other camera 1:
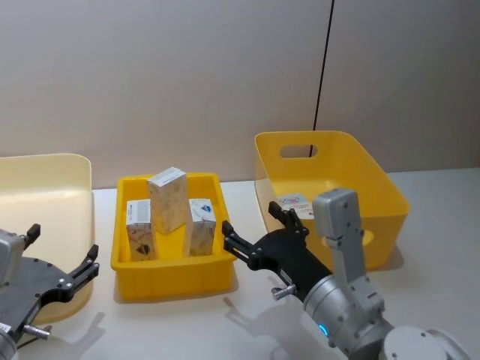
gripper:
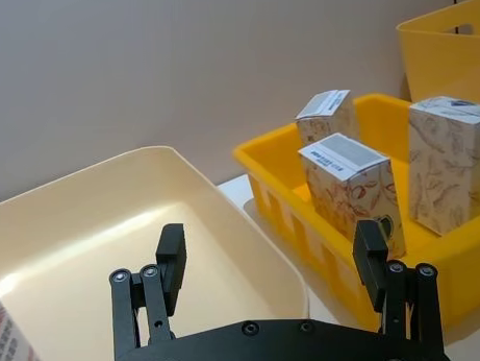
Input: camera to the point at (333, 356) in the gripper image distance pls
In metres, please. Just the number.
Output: 0.122
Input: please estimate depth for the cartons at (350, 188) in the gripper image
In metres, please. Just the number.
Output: 0.247
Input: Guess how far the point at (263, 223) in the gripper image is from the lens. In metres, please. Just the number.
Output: 0.407
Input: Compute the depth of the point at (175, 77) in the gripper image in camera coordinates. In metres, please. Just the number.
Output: 0.450
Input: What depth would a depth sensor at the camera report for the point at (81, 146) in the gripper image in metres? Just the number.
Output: 0.444
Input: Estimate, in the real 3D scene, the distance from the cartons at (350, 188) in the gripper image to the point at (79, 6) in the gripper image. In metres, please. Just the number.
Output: 0.316
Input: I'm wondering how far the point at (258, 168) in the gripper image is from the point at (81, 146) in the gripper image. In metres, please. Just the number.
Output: 0.206
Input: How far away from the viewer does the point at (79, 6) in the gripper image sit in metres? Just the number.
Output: 0.392
